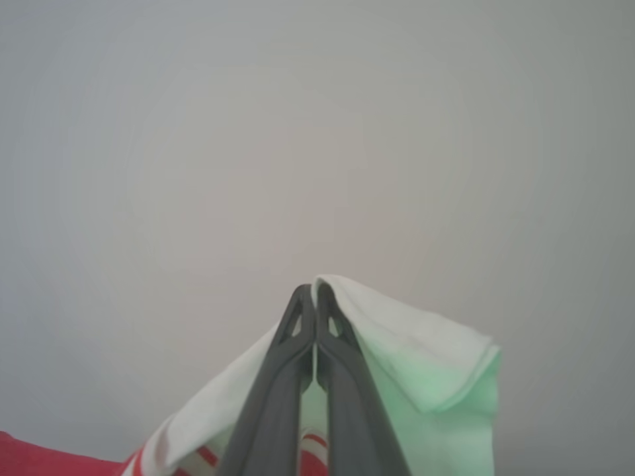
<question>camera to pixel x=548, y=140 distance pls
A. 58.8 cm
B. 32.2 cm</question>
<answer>B.</answer>
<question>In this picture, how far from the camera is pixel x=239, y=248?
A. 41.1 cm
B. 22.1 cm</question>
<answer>A.</answer>
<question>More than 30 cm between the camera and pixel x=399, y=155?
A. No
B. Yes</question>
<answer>B.</answer>
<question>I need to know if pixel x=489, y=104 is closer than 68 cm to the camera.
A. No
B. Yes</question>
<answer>B.</answer>
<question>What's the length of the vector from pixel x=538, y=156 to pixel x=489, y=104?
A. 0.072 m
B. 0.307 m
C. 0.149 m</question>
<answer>A.</answer>
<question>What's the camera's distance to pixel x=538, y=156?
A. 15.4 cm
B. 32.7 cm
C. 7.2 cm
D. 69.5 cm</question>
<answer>B.</answer>
